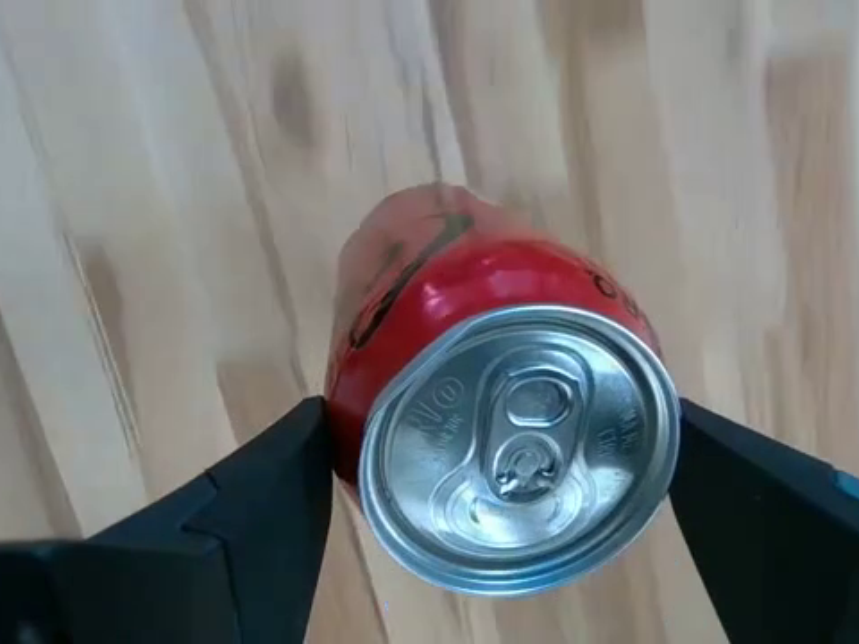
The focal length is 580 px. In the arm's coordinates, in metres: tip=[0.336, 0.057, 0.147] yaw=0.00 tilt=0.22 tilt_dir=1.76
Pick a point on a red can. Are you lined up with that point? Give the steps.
Red can: at (464, 288)
Going straight down, the gripper lands at: (513, 422)
Offset right in the picture ~ -0.009 m
Offset up in the picture ~ 0.026 m
Picture right, in the arm's axes = (cos(yaw), sin(yaw)) = (cos(0.00), sin(0.00)) = (1.000, 0.000)
Picture up, in the arm's axes = (-sin(yaw), cos(yaw)) = (0.000, 1.000)
Move = offset right * picture right + offset up * picture up = -0.009 * (1.000, 0.000) + 0.026 * (0.000, 1.000) = (-0.009, 0.026) m
New position = tip + move = (0.336, 0.057) + (-0.009, 0.026) = (0.327, 0.083) m
Distance to move = sqrt((-0.009)**2 + 0.026**2) = 0.028 m
Lined up (within 0.02 m)? 0.028 >= 0.02, so no
